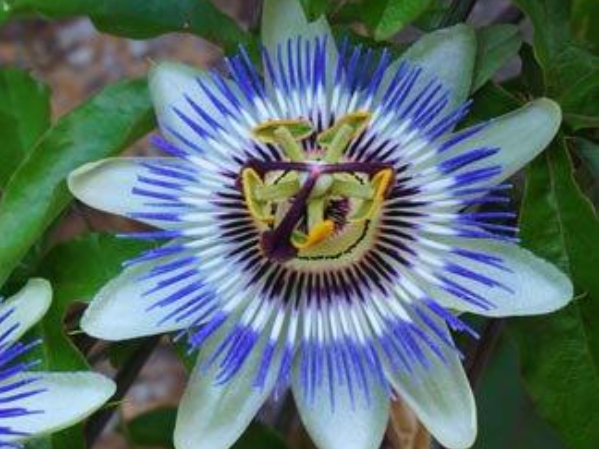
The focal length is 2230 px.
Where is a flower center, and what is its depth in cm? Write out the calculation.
Pixel: (313, 191)
Endpoints: (311, 124), (313, 263)
Apparent size = √((313 − 311)² + (263 − 124)²) = 139 px
True size ≈ 2.3 cm
Distance from the camera = focal length × true size / apparent size = 2230 × 2.3 / 139 = 36.9 cm
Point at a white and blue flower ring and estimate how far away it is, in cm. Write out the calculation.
Pixel: (324, 235)
Endpoints: (110, 339), (542, 98)
Apparent size = √((542 − 110)² + (339 − 98)²) = 495 px
True size ≈ 8.3 cm
Distance from the camera = focal length × true size / apparent size = 2230 × 8.3 / 495 = 37.4 cm
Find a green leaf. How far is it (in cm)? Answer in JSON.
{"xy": [119, 8], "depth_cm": 41.0}
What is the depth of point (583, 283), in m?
0.373
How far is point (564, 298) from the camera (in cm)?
36.3
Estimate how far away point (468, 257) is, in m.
0.369
